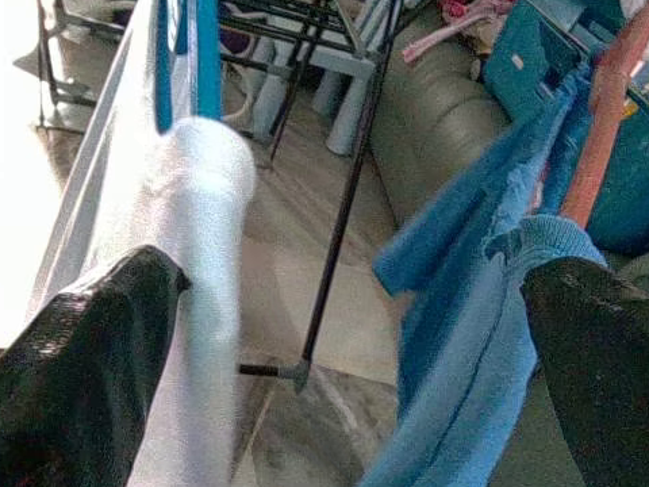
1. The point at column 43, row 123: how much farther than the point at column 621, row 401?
116.9cm.
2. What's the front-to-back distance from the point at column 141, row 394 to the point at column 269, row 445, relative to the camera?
76.8cm.
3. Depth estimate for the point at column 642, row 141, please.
76.2cm.
